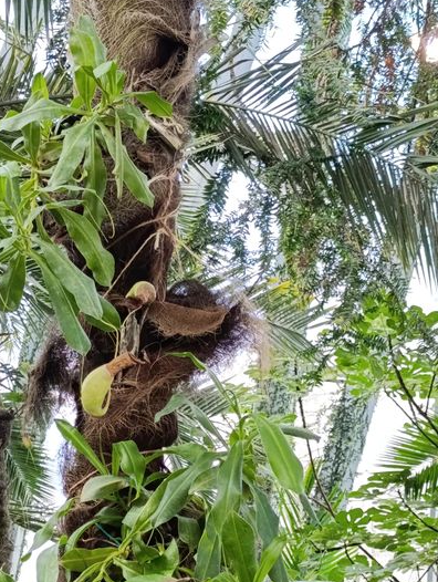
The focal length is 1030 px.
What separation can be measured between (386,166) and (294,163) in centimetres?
38

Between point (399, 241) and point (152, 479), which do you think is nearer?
point (152, 479)

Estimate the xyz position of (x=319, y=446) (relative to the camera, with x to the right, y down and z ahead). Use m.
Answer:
(0.77, 1.19, 7.87)

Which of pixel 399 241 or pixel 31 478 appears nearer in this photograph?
pixel 399 241

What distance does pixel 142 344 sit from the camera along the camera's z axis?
1.56m

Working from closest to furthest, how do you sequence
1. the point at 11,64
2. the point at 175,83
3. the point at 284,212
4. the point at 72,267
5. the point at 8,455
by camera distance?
the point at 72,267
the point at 175,83
the point at 284,212
the point at 11,64
the point at 8,455

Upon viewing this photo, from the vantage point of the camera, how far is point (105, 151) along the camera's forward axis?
1.63 metres

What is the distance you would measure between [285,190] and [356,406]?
340 centimetres

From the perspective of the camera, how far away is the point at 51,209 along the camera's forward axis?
1.47 m

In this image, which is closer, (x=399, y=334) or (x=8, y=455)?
(x=399, y=334)

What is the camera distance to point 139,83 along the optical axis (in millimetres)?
1691

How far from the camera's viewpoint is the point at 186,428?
5.04m

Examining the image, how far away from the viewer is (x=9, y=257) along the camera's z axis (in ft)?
4.74

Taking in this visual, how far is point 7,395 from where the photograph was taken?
558cm

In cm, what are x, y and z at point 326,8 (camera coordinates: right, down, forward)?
(30, -79, 299)

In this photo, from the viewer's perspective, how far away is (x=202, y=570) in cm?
135

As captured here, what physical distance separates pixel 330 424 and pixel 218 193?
4.10 m

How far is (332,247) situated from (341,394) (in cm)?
408

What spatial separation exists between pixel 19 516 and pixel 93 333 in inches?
180

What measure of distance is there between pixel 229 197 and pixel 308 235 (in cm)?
44

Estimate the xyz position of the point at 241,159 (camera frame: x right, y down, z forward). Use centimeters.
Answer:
(7, -42, 334)

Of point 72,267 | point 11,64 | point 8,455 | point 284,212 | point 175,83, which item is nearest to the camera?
point 72,267

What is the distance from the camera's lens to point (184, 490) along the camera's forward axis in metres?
1.40
